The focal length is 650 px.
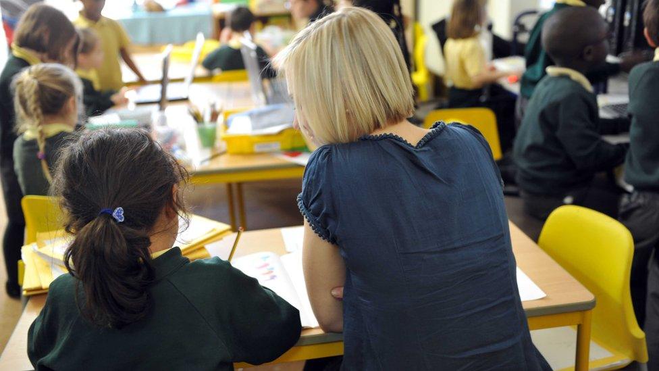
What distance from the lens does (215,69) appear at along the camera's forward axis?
4227 millimetres

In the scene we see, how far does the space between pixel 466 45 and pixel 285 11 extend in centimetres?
250

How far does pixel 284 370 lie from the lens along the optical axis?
228 centimetres

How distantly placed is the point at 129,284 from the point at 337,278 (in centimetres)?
40

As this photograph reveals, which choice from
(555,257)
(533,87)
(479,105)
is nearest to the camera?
(555,257)

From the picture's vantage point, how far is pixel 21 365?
51.5 inches

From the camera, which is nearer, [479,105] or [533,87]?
[533,87]

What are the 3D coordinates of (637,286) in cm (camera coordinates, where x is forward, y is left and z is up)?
(223, -105, -34)

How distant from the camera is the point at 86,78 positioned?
10.1 feet

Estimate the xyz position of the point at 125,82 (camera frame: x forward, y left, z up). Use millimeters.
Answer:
(3928, 1231, 623)

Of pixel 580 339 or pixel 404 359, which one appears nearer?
pixel 404 359

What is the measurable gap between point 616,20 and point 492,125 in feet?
2.79

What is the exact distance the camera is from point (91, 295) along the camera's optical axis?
1.06 m

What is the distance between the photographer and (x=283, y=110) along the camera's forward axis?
273cm

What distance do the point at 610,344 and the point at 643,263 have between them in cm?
66

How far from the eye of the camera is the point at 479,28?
3795mm

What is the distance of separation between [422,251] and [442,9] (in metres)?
4.72

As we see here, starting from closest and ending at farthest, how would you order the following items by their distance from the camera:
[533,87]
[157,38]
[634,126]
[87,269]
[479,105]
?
[87,269], [634,126], [533,87], [479,105], [157,38]

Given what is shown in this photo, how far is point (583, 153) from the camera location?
248cm

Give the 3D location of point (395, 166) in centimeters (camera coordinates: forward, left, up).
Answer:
(113, -11, 3)

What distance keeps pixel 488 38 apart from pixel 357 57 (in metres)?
3.35

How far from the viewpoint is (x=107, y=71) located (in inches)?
139

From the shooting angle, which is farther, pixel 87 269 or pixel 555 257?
pixel 555 257
